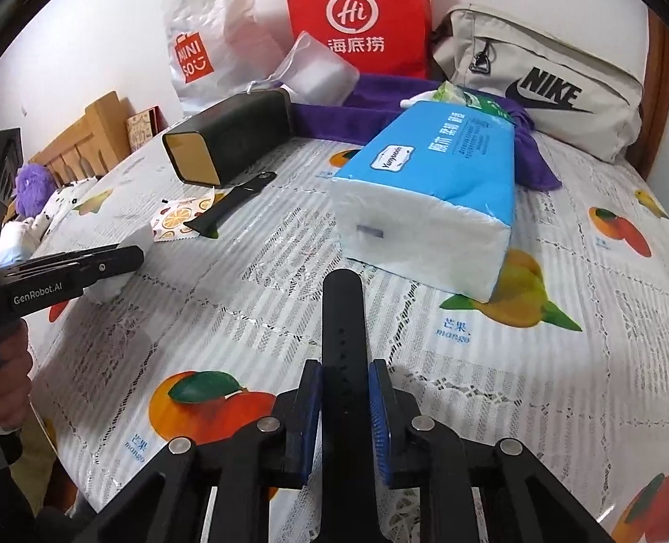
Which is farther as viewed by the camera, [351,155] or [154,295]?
[351,155]

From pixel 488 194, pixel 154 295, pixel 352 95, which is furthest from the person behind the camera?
pixel 352 95

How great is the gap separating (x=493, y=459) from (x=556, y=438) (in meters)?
0.069

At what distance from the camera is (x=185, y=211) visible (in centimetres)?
23.1

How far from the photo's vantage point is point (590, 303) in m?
0.129

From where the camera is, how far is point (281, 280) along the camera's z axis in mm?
166

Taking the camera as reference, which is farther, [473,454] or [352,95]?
[352,95]

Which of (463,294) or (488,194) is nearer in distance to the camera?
(488,194)

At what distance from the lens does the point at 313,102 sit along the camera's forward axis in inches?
12.47

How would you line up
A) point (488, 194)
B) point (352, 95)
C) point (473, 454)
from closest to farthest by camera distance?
point (473, 454), point (488, 194), point (352, 95)

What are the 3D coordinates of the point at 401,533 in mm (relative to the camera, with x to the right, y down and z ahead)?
(24, 99, 74)

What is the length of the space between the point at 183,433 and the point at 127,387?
51mm

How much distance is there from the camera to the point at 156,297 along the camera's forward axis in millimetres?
168

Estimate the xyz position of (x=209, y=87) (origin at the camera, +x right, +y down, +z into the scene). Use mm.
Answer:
(-232, -343, 422)

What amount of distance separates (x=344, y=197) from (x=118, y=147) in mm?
1030

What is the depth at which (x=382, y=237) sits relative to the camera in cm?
14.5

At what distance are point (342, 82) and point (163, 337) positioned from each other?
13.75 inches

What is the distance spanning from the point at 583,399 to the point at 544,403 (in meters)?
0.027

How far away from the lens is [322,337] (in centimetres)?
13.3

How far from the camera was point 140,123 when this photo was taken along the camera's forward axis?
0.697m

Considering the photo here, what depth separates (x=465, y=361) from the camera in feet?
0.393

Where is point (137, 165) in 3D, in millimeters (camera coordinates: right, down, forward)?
(-314, -175, 363)

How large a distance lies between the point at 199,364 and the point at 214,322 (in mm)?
26
